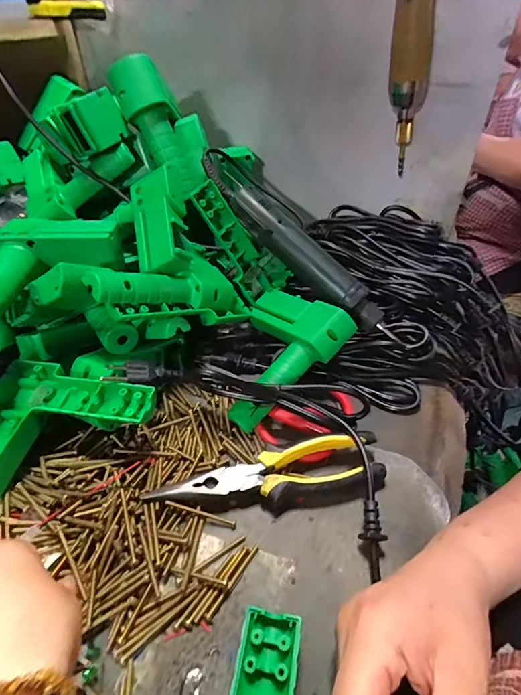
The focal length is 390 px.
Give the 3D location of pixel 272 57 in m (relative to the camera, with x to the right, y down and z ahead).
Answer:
(0.016, -0.363, 0.492)

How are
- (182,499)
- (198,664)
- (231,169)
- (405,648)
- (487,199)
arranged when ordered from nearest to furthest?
1. (405,648)
2. (198,664)
3. (182,499)
4. (231,169)
5. (487,199)

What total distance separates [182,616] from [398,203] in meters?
0.53

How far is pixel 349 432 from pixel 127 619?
0.21 metres

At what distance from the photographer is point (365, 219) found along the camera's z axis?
1.792 feet

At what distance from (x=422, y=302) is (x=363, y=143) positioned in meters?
0.22

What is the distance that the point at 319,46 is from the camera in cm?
47.1

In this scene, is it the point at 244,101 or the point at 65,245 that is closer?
the point at 65,245

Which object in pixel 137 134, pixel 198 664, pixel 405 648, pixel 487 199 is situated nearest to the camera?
pixel 405 648

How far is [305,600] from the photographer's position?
266mm

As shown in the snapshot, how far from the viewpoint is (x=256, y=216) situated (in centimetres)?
43.5

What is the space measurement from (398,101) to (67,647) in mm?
546

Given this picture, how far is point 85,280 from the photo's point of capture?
331 millimetres

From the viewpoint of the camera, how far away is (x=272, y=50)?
48.8cm

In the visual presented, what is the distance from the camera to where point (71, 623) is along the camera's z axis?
19.6 cm

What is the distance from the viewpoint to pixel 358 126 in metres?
0.50

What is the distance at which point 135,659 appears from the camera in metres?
0.24

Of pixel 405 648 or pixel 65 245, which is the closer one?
pixel 405 648

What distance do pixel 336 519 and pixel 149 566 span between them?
143 mm

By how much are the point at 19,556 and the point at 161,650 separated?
0.11m

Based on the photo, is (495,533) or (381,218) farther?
(381,218)

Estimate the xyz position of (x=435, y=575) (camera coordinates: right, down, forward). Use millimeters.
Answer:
(99, 129, 223)

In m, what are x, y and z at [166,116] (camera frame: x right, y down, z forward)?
(-0.108, -0.264, 0.449)
